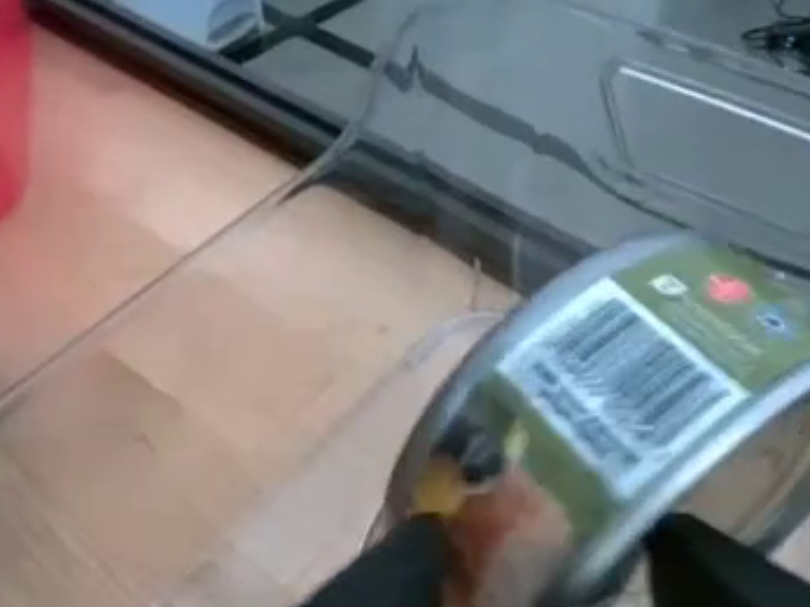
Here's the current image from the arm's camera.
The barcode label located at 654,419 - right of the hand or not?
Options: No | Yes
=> Yes
